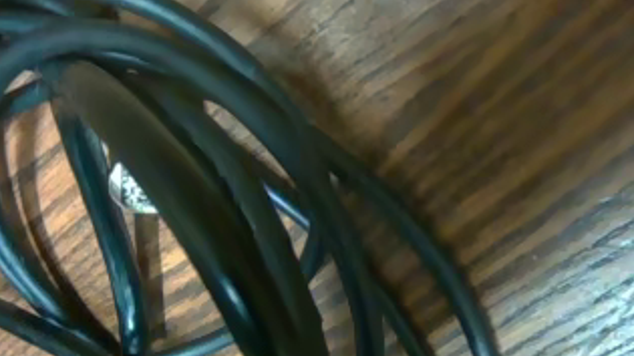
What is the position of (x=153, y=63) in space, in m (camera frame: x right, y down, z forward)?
(-0.022, -0.016, 0.097)

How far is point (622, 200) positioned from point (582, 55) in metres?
0.021

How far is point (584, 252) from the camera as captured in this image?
3.65 inches

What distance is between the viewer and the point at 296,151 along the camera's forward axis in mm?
96

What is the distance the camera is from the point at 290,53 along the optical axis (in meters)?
0.099

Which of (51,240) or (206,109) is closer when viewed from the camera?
(206,109)

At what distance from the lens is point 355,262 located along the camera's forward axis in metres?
0.100

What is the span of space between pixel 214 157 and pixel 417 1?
0.117 feet

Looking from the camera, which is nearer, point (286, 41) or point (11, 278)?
point (286, 41)

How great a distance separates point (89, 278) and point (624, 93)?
0.327 ft

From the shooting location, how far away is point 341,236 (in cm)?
9.9

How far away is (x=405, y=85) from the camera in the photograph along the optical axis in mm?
94

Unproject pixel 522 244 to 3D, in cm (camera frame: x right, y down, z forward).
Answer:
(3.1, 1.0, 9.6)

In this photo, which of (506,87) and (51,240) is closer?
(506,87)

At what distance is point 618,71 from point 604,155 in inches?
0.46

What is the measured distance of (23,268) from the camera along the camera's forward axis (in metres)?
0.127

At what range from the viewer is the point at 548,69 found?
8.6 centimetres

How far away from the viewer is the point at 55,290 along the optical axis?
130 mm

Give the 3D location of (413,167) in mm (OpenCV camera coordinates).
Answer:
(15, -1, 98)
